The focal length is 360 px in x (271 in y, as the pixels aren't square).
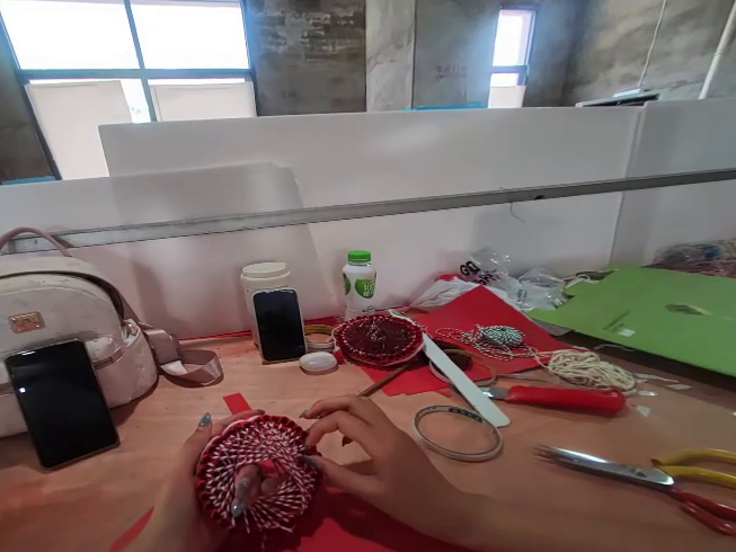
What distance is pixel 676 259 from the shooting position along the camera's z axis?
1.217 m

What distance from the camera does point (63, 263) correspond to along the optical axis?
15.29 inches

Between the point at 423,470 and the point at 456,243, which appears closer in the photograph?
the point at 423,470

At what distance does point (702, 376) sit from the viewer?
61.1 cm

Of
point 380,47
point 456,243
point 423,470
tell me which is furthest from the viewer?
point 380,47

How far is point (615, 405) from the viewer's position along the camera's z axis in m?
0.512

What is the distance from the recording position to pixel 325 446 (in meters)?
0.389

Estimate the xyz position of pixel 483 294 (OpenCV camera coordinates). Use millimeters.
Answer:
(199, 45, 733)

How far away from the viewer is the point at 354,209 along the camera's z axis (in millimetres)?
601

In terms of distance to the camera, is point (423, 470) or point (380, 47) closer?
point (423, 470)

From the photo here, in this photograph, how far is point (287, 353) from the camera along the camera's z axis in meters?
0.564

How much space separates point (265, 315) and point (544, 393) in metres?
0.396

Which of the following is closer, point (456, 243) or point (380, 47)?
point (456, 243)

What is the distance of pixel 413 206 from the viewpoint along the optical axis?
2.180ft

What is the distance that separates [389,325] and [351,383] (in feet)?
0.447

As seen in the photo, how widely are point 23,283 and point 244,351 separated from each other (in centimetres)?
36.0

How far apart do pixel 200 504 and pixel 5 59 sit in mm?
3883

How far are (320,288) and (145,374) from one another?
0.385 m

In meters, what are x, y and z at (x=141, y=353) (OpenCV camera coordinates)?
(-0.316, 0.147, 0.442)

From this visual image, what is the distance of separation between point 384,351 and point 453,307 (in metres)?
0.222

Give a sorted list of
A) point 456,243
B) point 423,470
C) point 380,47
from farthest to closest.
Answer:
point 380,47 → point 456,243 → point 423,470

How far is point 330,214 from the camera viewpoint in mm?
602

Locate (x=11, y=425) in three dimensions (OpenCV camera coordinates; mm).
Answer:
(-387, 223, 307)
